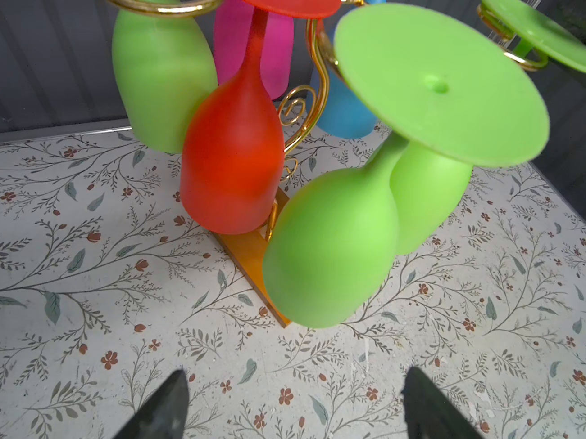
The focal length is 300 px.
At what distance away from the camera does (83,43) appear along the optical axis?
16.46 inches

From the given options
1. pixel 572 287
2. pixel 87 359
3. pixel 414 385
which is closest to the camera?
pixel 414 385

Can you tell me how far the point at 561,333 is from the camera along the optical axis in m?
0.452

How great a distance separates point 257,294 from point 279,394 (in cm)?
11.1

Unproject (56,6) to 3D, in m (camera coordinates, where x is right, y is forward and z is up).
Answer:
(-0.297, 0.377, 0.251)

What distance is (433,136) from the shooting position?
0.278ft

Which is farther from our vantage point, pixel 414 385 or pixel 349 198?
pixel 349 198

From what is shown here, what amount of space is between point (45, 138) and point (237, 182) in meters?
0.426

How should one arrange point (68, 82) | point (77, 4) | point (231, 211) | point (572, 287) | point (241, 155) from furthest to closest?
point (572, 287), point (68, 82), point (77, 4), point (231, 211), point (241, 155)

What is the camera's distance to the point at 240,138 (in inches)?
7.55

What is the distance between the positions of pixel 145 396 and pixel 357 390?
0.773 ft

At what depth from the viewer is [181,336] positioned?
35.7cm

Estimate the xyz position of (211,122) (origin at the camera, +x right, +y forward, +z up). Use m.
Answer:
(-0.052, 0.193, 0.058)

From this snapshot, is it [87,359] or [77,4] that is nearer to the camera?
[87,359]

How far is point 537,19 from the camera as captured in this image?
175 millimetres

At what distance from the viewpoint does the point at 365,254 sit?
16.1 centimetres

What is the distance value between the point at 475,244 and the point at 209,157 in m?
0.482

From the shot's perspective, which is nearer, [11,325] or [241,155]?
[241,155]

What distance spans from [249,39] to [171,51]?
0.215 ft

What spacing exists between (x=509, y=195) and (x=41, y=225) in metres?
0.769

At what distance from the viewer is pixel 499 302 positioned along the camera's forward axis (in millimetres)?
461

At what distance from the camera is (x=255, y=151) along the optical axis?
0.653 feet

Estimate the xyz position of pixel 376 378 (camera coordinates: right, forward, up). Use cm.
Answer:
(10.3, 37.5, -18.2)
